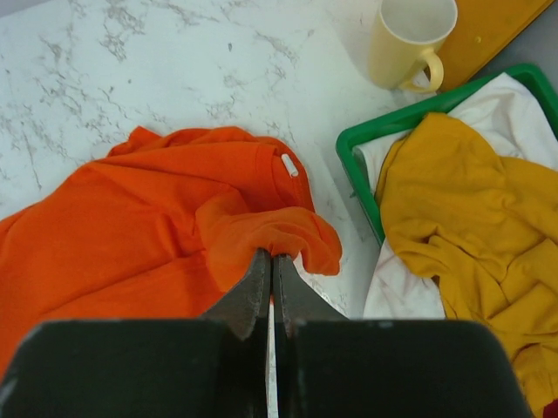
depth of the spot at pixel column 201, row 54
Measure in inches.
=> 18.0 inches
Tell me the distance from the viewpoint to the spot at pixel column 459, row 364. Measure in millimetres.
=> 31 millimetres
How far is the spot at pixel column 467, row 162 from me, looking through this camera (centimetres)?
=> 37.0 centimetres
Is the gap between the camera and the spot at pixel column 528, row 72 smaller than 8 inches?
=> no
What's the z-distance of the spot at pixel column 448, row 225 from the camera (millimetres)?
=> 340 millimetres
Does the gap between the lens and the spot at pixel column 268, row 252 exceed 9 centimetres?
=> yes
